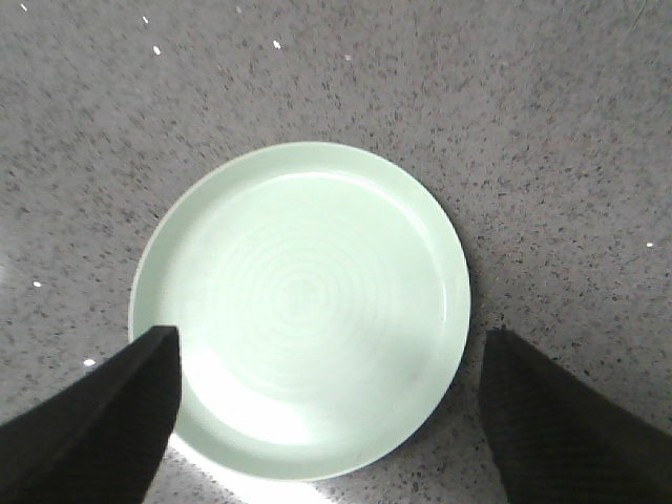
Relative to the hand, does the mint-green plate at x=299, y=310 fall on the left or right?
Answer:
left
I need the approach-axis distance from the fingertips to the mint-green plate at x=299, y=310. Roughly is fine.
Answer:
~0.16m
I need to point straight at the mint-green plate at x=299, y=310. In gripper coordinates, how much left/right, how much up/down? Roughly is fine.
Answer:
0.02m to the left, 0.08m down
